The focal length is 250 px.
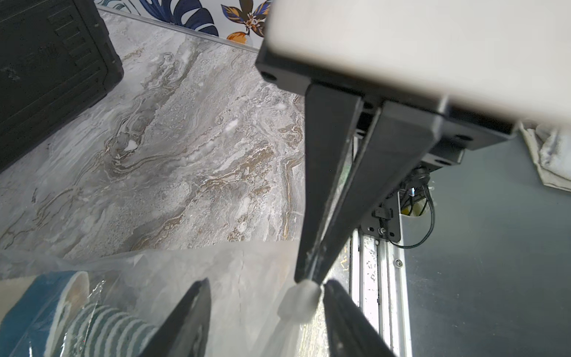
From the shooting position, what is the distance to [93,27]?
12.13 inches

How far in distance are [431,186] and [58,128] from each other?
66.4cm

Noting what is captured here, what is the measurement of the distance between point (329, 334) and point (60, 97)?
44.8cm

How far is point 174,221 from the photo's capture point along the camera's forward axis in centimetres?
37.4

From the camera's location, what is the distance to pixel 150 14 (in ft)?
1.869

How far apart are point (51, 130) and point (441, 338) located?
655 mm

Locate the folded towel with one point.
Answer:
(34, 328)

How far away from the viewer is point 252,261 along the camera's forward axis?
37.8cm

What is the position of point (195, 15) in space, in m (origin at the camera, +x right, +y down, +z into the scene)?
(-0.222, -0.373, 0.562)

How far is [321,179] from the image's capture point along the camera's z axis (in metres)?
0.099

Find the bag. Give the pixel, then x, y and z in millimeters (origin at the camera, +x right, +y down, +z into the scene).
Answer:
(298, 301), at (5, 46, 105)

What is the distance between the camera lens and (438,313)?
1.343ft

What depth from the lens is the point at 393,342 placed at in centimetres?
38.0

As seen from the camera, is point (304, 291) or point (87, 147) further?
point (87, 147)

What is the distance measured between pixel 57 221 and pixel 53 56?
213mm

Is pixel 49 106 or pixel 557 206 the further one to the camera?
pixel 557 206

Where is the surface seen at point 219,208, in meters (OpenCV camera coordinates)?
(-0.107, 0.044, 0.397)

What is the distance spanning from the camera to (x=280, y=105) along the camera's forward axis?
0.502m

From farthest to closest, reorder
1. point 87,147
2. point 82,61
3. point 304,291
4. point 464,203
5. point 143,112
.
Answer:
1. point 464,203
2. point 143,112
3. point 87,147
4. point 82,61
5. point 304,291
